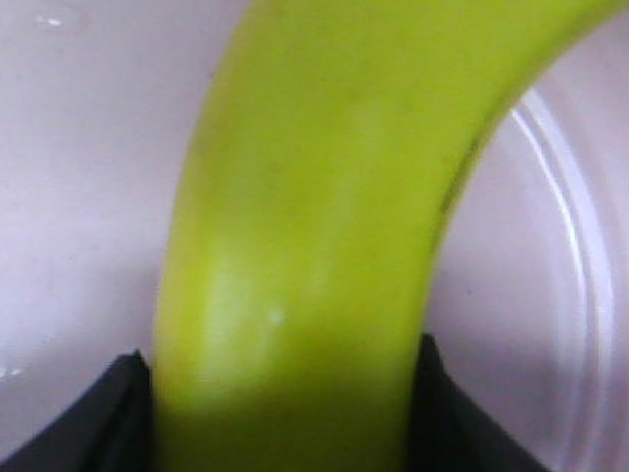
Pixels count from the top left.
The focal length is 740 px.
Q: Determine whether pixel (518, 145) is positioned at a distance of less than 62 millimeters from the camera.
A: No.
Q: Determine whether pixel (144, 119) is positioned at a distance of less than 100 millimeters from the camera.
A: No.
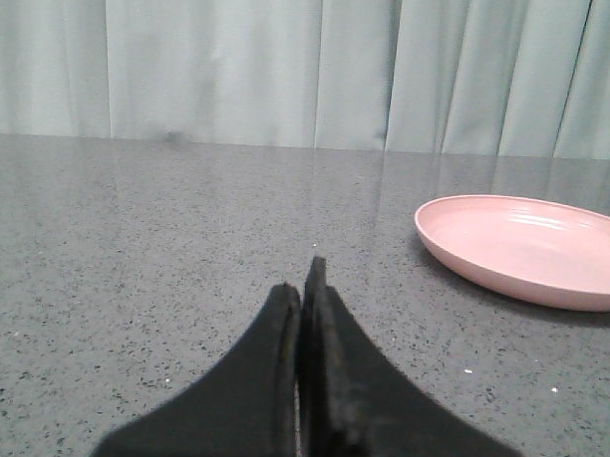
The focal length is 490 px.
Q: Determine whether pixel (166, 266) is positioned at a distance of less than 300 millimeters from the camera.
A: No.
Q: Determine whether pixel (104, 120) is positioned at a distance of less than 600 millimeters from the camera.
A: No.
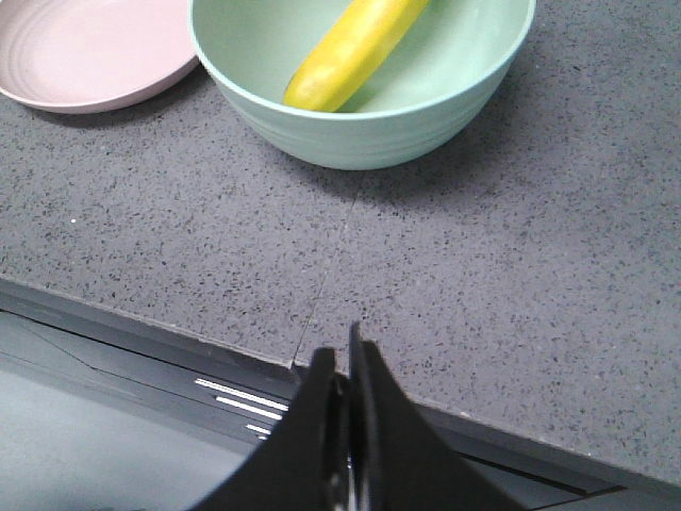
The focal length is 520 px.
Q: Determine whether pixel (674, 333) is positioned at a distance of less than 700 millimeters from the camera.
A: Yes.
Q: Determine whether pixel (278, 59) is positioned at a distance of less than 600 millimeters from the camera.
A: Yes.
